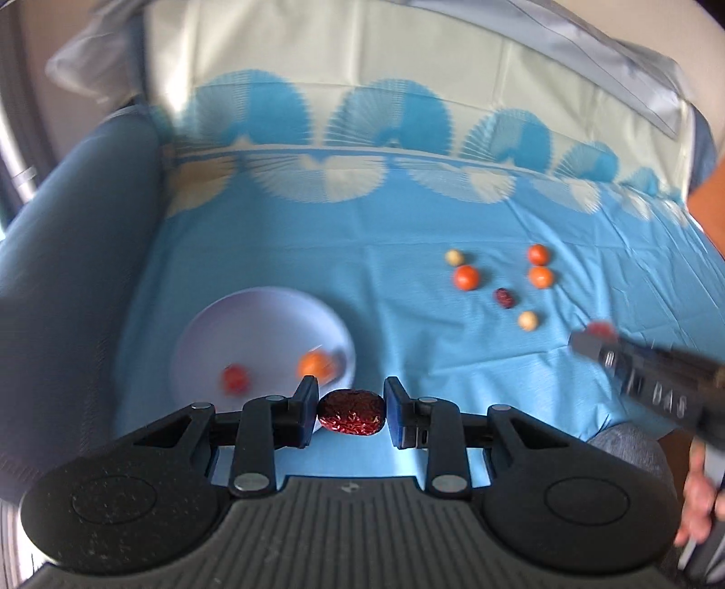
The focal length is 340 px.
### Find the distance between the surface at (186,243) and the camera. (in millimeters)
Depth: 463 millimeters.

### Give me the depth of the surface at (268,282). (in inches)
Estimated at 17.2 inches.

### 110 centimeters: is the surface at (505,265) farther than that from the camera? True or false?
false

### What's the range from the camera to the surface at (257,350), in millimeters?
I'd estimate 367 millimeters.

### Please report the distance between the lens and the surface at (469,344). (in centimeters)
Somewhere near 40.2 centimeters.

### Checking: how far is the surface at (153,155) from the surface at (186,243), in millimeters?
It's about 192 millimeters.

